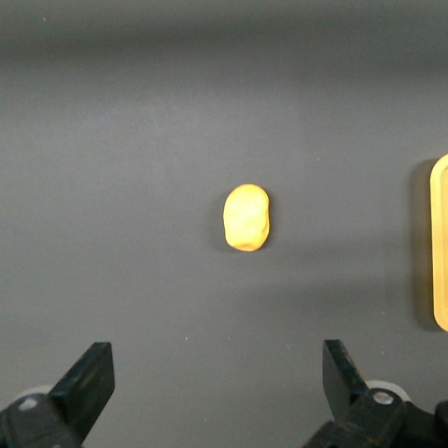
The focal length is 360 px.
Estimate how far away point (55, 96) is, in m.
0.515
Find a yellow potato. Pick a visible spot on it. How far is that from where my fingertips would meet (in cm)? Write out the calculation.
Where the fingertips would meet: pixel (219, 364), depth ≈ 16.4 cm
Yellow potato: pixel (245, 219), depth ≈ 48.9 cm
Ahead = object depth - fingertip depth = 48.9 - 16.4 = 32.5 cm
Right of the fingertips ≈ 1.6 cm
Down from the fingertips ≈ -7.3 cm
Straight-line distance = √(ahead² + right² + down²) = √(32.5² + 1.6² + (-7.3)²) = 33.3 cm
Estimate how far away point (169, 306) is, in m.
0.560
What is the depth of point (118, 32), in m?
0.501
